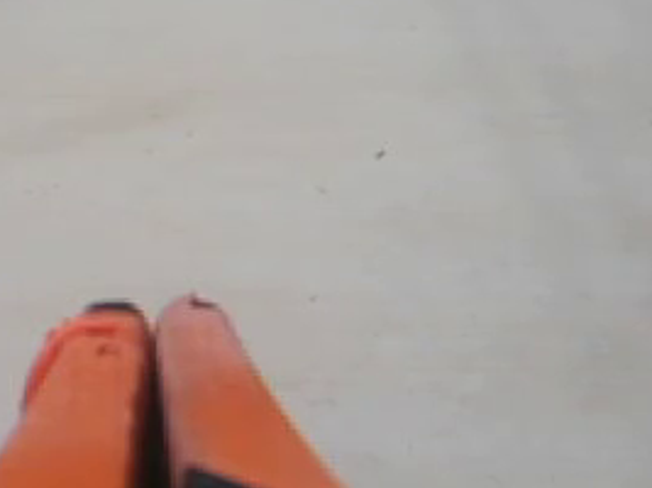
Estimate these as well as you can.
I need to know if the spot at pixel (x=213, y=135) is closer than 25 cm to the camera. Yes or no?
No.
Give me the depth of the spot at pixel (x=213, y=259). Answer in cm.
44.7 cm.
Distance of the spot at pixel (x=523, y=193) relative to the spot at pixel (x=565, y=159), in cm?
3.3 cm.
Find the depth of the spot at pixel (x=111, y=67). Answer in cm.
56.0 cm.
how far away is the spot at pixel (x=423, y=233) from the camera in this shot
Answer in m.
0.467 m.
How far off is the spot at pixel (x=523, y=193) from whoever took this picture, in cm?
49.0 cm.
